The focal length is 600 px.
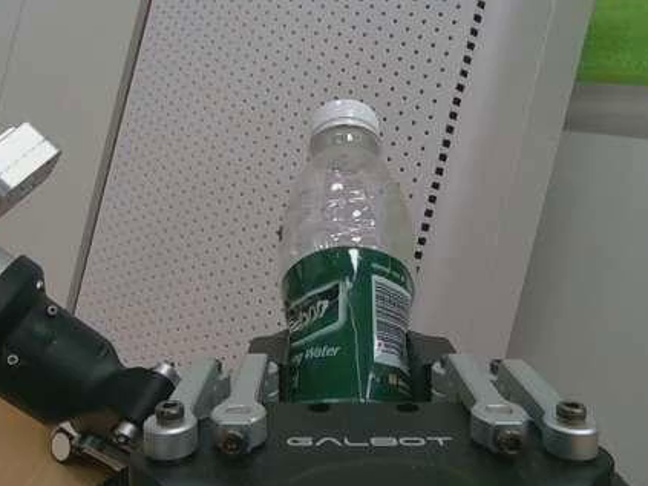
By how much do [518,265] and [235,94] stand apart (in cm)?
41.5

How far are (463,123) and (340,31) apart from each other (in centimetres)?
18.5

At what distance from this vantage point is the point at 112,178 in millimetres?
871

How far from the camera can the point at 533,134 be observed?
0.689m

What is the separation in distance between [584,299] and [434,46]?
57.6cm

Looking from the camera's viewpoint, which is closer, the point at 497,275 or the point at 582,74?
the point at 497,275

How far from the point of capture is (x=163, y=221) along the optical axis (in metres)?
0.794

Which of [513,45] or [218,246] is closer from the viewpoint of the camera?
[513,45]

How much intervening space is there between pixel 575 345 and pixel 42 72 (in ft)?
3.412

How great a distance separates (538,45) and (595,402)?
590 millimetres

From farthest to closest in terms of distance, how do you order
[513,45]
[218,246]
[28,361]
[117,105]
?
1. [117,105]
2. [218,246]
3. [513,45]
4. [28,361]

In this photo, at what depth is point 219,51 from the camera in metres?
0.764

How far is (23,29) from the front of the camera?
1.125m

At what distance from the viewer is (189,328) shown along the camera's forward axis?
0.748 meters

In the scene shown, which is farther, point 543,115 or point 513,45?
point 543,115

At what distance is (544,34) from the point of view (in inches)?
25.50

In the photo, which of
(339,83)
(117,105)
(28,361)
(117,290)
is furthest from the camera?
(117,105)

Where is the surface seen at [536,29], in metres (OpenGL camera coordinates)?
(0.225, 0.225, -0.623)

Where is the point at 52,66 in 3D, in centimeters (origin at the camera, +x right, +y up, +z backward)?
(-48.5, 31.5, -105.1)

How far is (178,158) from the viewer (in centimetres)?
79.0

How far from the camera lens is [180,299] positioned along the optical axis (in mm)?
762

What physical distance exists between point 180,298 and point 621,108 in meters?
0.754

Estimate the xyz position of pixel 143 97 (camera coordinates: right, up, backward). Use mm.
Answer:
(-259, 209, -848)
